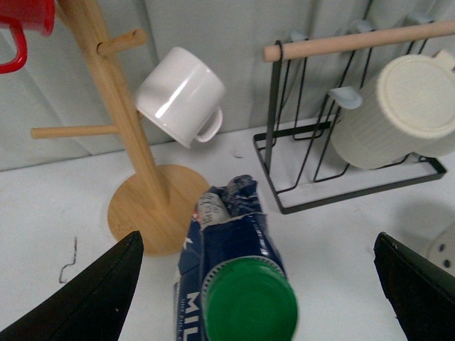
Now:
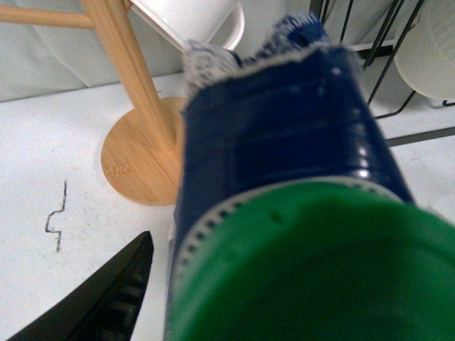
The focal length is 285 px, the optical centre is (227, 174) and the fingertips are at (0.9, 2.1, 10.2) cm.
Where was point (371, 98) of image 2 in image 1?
[320, 163]
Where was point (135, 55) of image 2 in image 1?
[144, 145]
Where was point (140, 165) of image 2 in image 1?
[140, 223]
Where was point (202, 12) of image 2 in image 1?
[192, 118]
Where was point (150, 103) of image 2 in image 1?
[152, 176]
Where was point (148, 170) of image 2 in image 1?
[147, 226]
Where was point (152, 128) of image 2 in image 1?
[152, 193]
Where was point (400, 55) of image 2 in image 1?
[334, 137]
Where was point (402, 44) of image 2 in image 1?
[335, 129]
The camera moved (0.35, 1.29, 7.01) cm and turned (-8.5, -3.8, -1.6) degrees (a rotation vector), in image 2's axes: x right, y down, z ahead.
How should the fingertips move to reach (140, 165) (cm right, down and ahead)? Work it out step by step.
Match in image 1: (140, 223)
Lens distortion: small
Corrected for the turn = (140, 223) rotated by (8.5, 3.8, 1.6) degrees = (161, 178)
Shift in x = 161 − 140 = 21 px
Pixels from centre = 161 − 227 = -66 px
Depth = (focal length × move right − pixels from centre × move ahead) ÷ shift = (285 × 0.35 − (-66) × 7.01) ÷ 21 = (99.75 − (-462.66)) ÷ 21 = 562.41 ÷ 21 = 26.8 cm
Right of the camera = (x − centre x) × depth ÷ focal length = (140 − 227) × 26.8 ÷ 285 = -8.2 cm
Down from the camera = (y − centre y) × depth ÷ focal length = (165 − 174) × 26.8 ÷ 285 = -0.8 cm
Offset = (right, down, depth) − fingertips = (-8.2, -0.8, 26.8) − (0.9, 2.1, 10.2) = (-9.1, -2.9, 16.6) cm
Between the fingers? no
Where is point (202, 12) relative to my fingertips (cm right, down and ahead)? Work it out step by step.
Match in image 1: (192, 118)
Lens distortion: small
Corrected for the turn = (192, 118) rotated by (8.5, 3.8, 1.6) degrees = (212, 72)
Shift in y = 72 − 12 = 60 px
Pixels from centre = 72 − 174 = -102 px
Depth = (focal length × move down − pixels from centre × move ahead) ÷ shift = (285 × 1.29 − (-102) × 7.01) ÷ 60 = (367.65 − (-715.02)) ÷ 60 = 1082.67 ÷ 60 = 18.0 cm
Right of the camera ≈ -1.6 cm
Down from the camera ≈ -10.4 cm
Offset = (right, down, depth) − fingertips = (-1.6, -10.4, 18.0) − (0.9, 2.1, 10.2) = (-2.5, -12.5, 7.8) cm
Between the fingers? no
